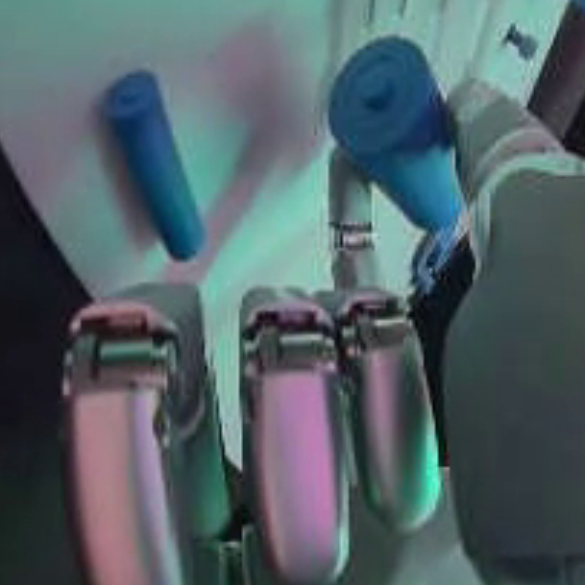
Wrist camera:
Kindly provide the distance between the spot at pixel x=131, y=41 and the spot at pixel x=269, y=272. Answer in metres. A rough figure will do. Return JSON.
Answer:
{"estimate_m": 0.12}
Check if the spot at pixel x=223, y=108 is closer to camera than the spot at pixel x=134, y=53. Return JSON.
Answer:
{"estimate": false}
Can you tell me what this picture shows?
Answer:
Metallic robotic fingers reach over a pale surface where there are two blue cylindrical objects, one slimmer than the other.
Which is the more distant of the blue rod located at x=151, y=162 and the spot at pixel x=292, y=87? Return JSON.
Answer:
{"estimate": "spot at pixel x=292, y=87"}
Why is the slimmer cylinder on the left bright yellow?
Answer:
It isn't yellow; it's blue.
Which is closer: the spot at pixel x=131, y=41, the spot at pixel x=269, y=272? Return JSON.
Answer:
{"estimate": "spot at pixel x=131, y=41"}
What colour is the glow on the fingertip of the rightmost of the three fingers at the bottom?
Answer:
Green
